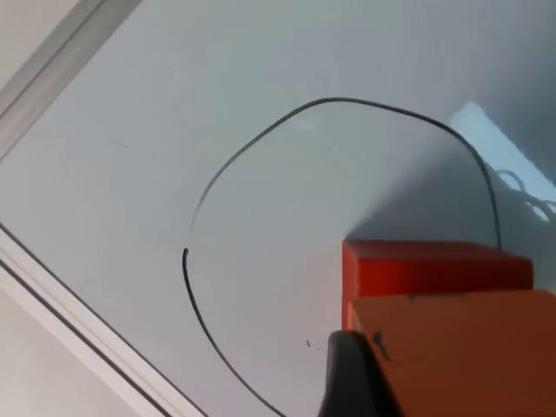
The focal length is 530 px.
point (381, 363) or point (294, 136) nearer camera = point (381, 363)
point (77, 362) or point (506, 365) nearer camera = point (506, 365)
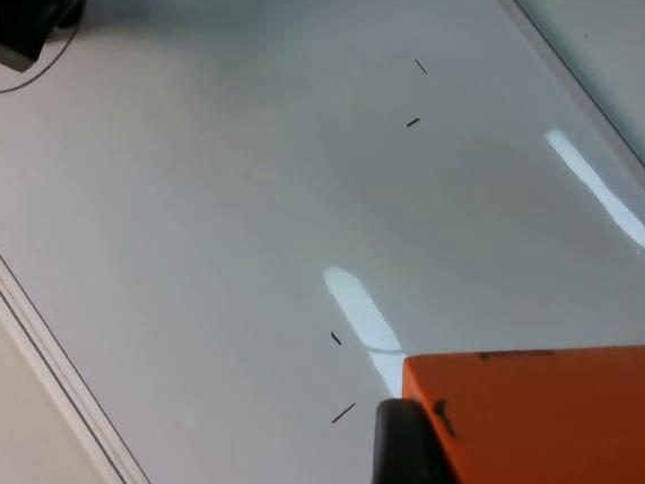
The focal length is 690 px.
point (548, 39) or point (296, 232) nearer camera = point (296, 232)
point (252, 473) or point (269, 63) nearer camera = point (252, 473)
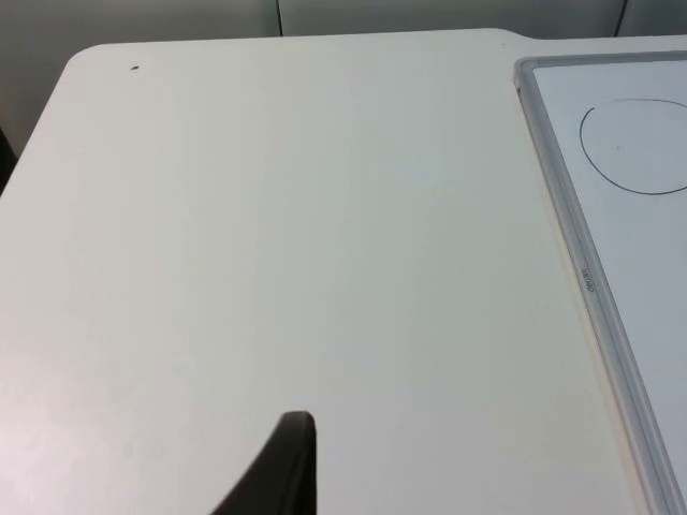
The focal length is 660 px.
point (6, 59) or point (128, 455) nearer camera = point (128, 455)
point (450, 108) or point (630, 346) nearer camera = point (630, 346)
